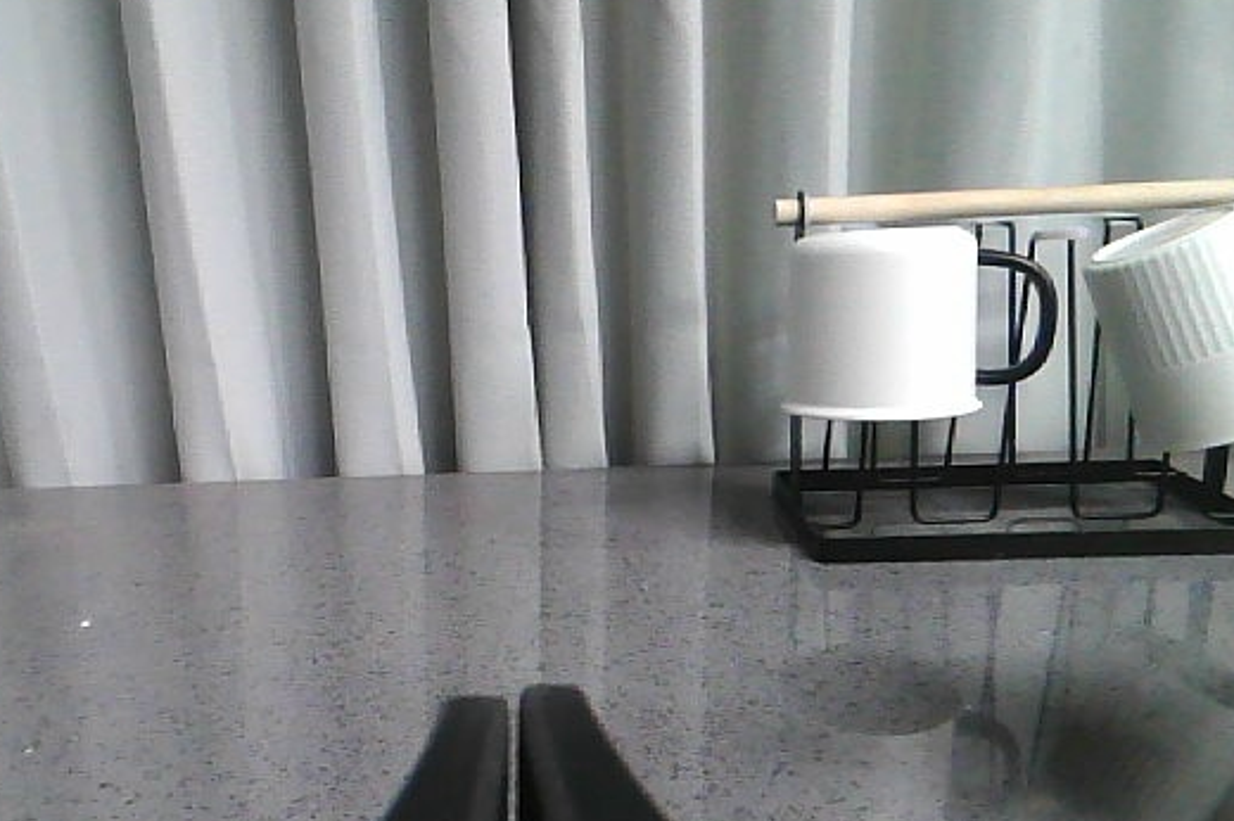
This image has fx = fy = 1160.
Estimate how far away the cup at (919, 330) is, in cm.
53.8
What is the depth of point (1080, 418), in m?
0.709
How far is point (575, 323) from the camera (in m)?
0.775
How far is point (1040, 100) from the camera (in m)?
0.738
